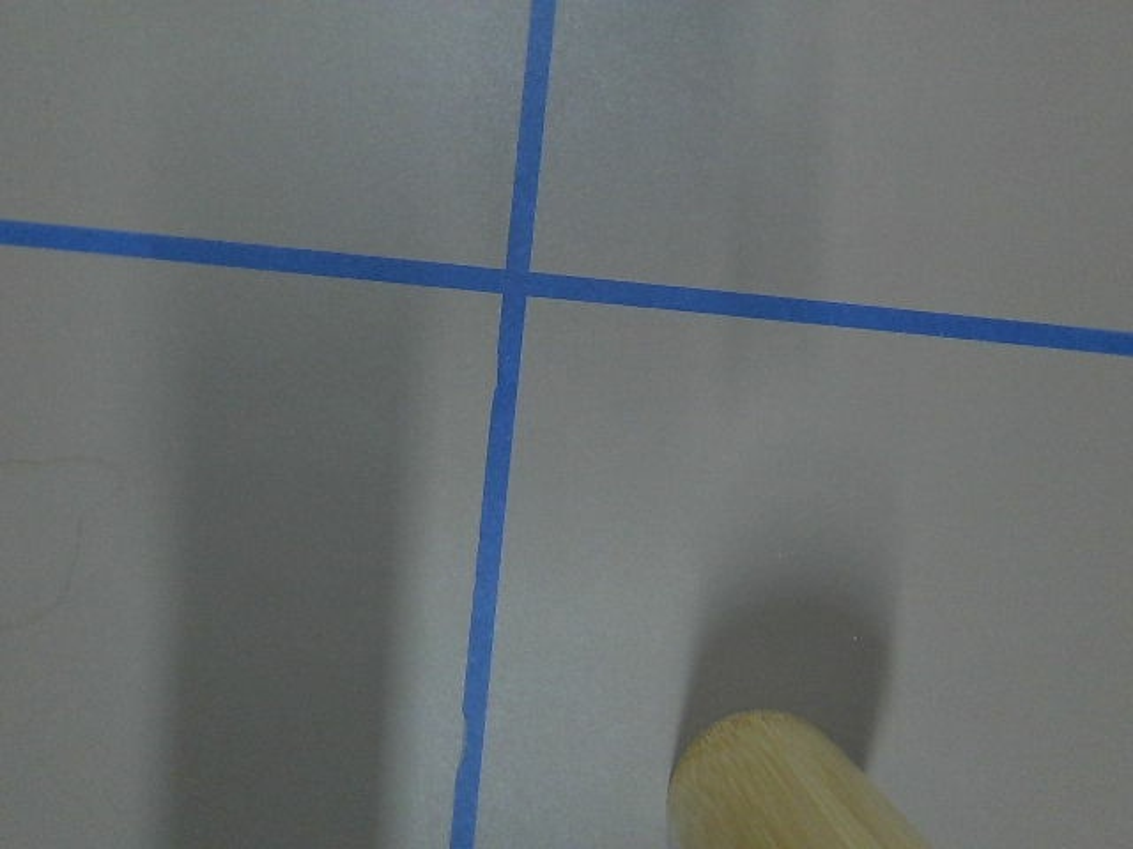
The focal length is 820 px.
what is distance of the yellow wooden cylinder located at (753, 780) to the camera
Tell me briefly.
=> It's 29.2 cm away.
